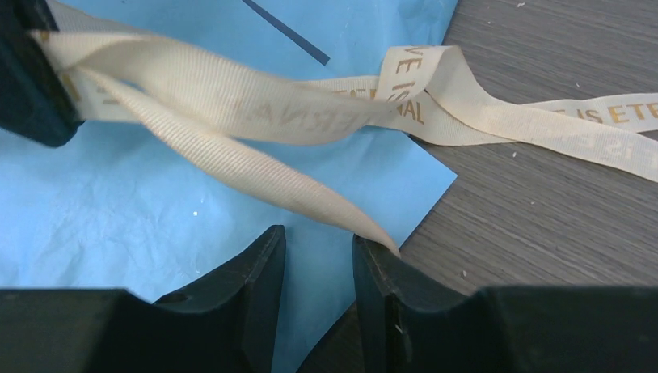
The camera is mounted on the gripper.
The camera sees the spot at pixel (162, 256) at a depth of 13.8 centimeters.
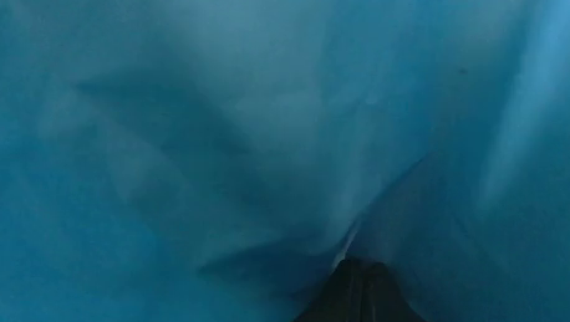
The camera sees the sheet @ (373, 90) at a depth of 12.5 centimeters.
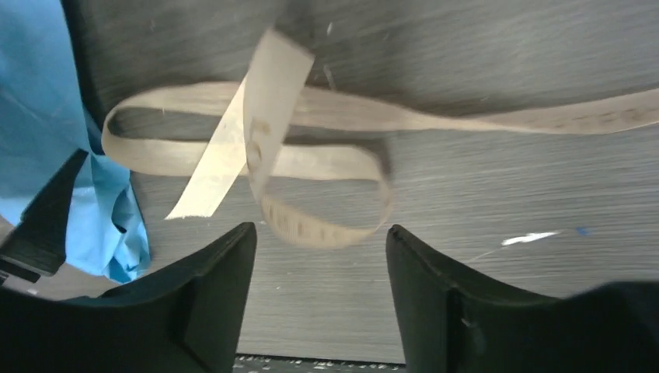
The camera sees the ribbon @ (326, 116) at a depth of 18.2 centimeters.
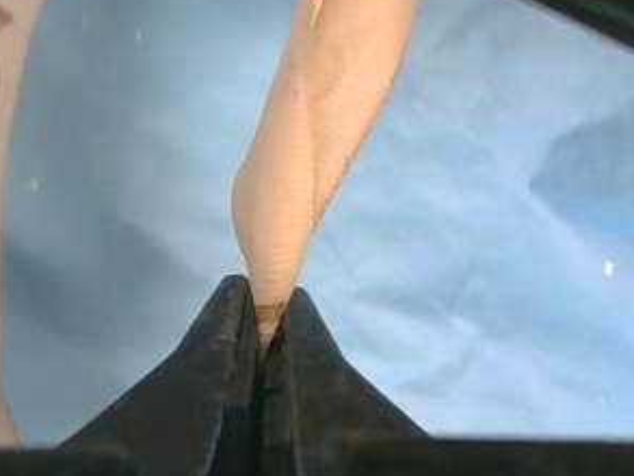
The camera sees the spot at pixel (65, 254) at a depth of 17.3 centimeters.
